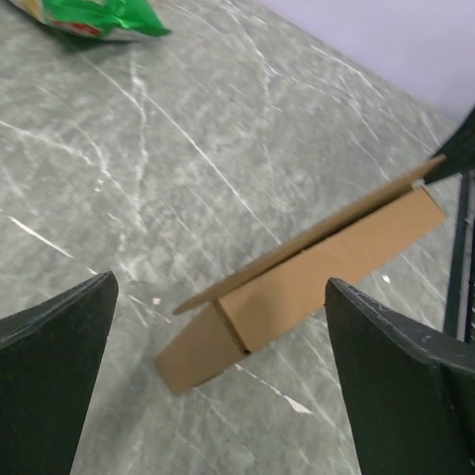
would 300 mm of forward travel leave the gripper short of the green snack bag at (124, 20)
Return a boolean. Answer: True
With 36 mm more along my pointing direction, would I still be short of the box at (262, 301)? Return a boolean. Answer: False
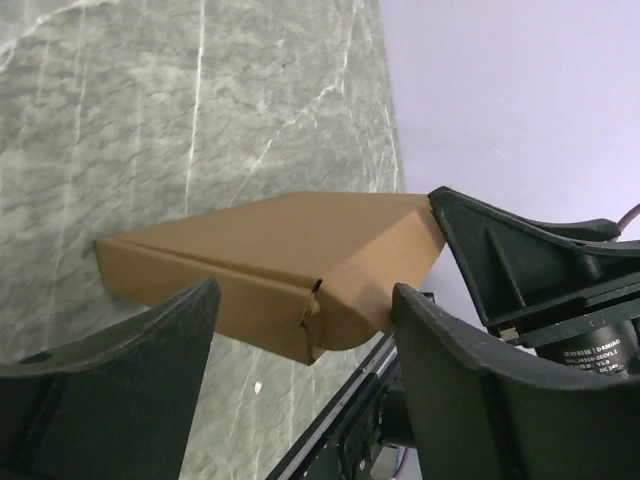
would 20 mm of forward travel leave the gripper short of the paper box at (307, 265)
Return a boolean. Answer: False
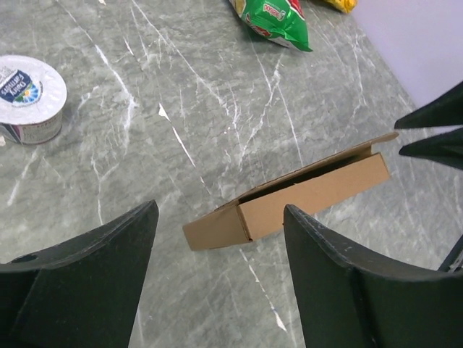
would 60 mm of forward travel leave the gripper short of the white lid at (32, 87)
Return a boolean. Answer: True
